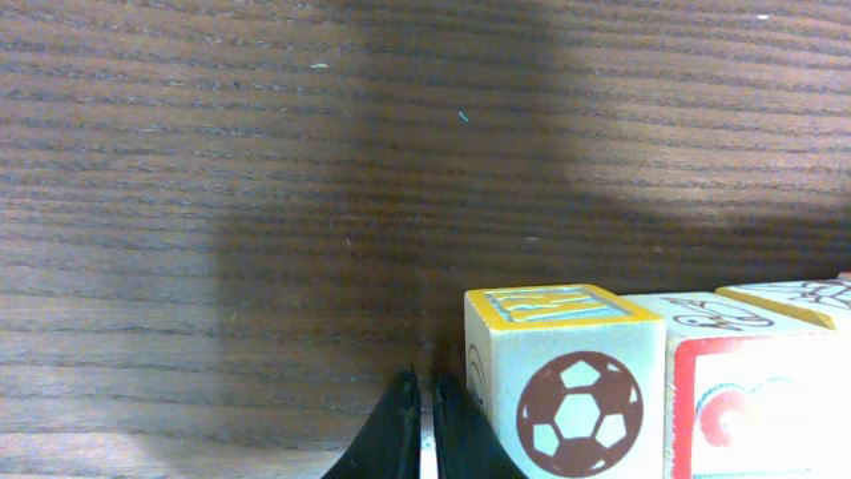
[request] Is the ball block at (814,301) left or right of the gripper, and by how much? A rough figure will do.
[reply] My estimate is 8 centimetres to the right.
